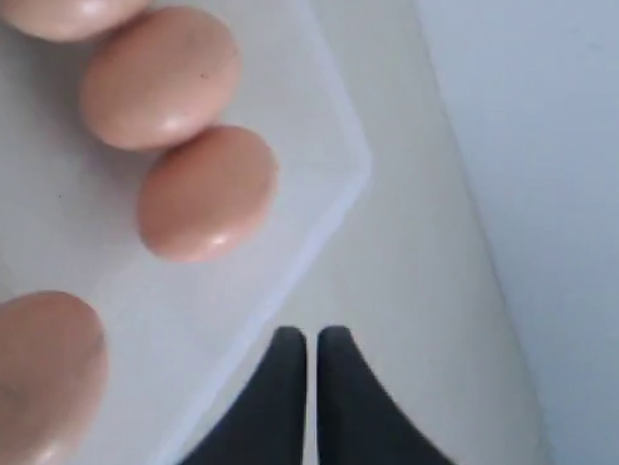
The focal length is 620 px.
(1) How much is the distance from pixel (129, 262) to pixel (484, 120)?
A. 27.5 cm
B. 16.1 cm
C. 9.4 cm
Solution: A. 27.5 cm
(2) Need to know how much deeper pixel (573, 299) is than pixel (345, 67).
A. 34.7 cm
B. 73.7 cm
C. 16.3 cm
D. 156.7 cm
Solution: C. 16.3 cm
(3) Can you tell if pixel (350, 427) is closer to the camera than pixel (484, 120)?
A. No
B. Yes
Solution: B. Yes
